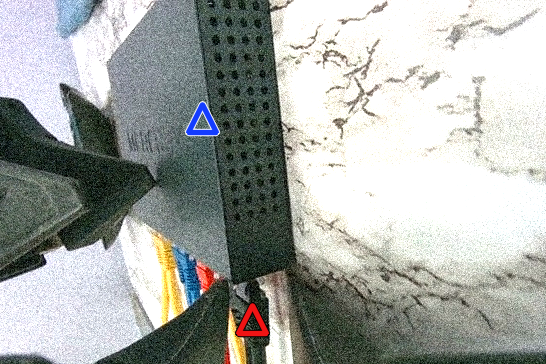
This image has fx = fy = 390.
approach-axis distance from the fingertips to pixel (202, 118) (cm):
2.7
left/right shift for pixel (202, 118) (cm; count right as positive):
-1.7
